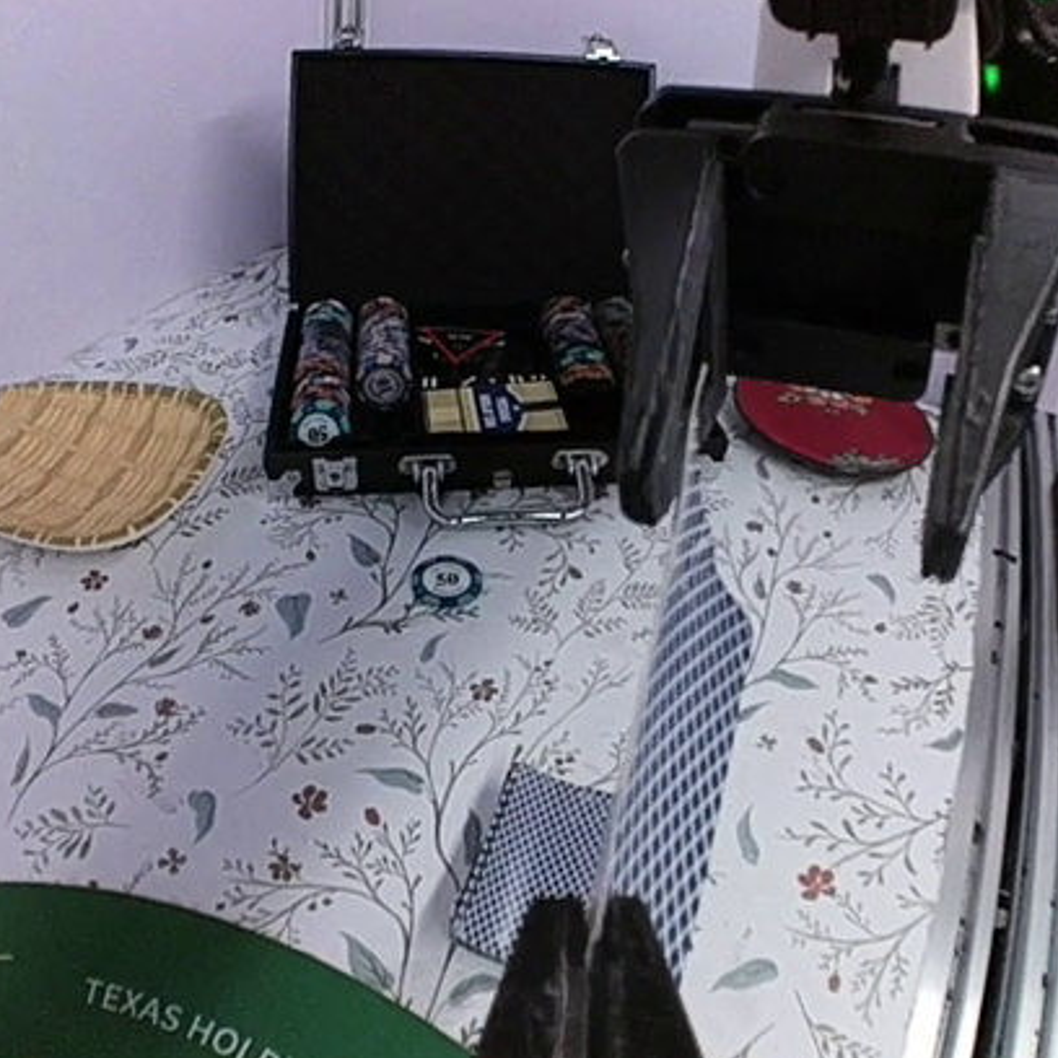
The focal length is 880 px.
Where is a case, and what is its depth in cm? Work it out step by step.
Position in the image: (455, 182)
Edges: (290, 275), (609, 297)
Apparent size = √((609 - 290)² + (297 - 275)²) = 320 px
Actual size ≈ 25.9 cm
Depth = focal length × actual size / apparent size = 880 × 25.9 / 320 = 71.2 cm
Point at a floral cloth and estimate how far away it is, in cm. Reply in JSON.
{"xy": [224, 717], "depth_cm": 39.3}
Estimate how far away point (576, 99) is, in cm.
67.1
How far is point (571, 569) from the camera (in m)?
0.509
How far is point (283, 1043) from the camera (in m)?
0.272
